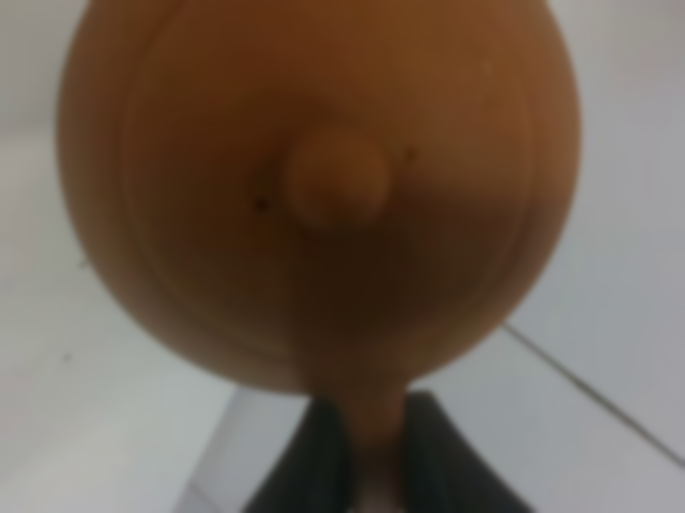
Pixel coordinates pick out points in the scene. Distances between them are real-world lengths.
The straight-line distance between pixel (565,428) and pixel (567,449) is 19 mm.
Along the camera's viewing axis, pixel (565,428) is 494 mm out.
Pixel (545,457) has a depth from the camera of 509 mm.
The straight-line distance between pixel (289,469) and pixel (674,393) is 436 mm.
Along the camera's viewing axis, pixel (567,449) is 499 mm out.
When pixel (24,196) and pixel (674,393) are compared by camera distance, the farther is pixel (674,393).
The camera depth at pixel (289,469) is 90 mm.
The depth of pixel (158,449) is 431 mm.
